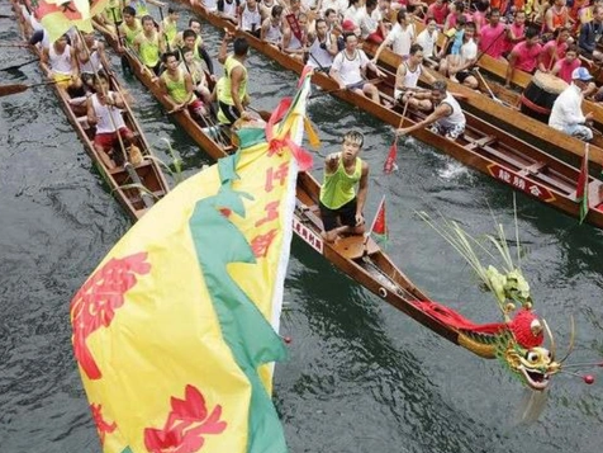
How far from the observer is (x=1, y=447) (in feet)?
25.1

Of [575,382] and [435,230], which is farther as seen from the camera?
[435,230]

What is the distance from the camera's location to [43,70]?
15226 mm

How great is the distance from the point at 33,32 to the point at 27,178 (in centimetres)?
620

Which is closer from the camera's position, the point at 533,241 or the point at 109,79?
the point at 533,241

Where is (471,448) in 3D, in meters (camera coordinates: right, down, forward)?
(2.01, 2.61, 7.36)

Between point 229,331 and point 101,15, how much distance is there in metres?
16.7

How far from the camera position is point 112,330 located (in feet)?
14.7

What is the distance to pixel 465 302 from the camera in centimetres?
948

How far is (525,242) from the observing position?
1075 cm

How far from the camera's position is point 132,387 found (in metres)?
4.30

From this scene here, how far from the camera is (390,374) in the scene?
27.3 ft

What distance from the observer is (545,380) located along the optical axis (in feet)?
20.2

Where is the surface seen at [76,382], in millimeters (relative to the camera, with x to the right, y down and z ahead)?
(-2923, 2028, 8338)

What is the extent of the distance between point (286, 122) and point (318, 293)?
386 cm

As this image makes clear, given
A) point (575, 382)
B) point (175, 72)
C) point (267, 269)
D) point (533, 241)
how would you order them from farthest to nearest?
point (175, 72) → point (533, 241) → point (575, 382) → point (267, 269)

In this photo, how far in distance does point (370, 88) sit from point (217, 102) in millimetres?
3548

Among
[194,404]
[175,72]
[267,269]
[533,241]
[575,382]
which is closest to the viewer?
[194,404]

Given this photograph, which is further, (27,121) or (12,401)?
(27,121)

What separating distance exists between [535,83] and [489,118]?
159 centimetres

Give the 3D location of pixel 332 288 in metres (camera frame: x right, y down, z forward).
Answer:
(0.48, 0.96, 9.70)

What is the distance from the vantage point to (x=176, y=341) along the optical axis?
423cm

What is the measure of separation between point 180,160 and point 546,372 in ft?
30.0
